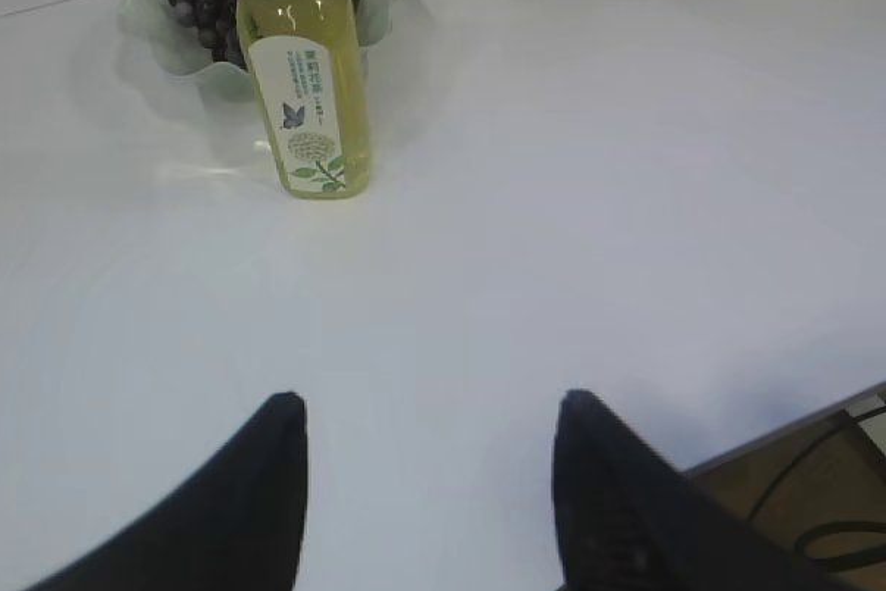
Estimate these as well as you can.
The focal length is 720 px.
- fingertip line-up move for the bottle at (296, 28): left: 2.7 inches, up: 1.7 inches
- remaining stroke from the gripper tips to the bottle at (296, 28): 11.7 inches
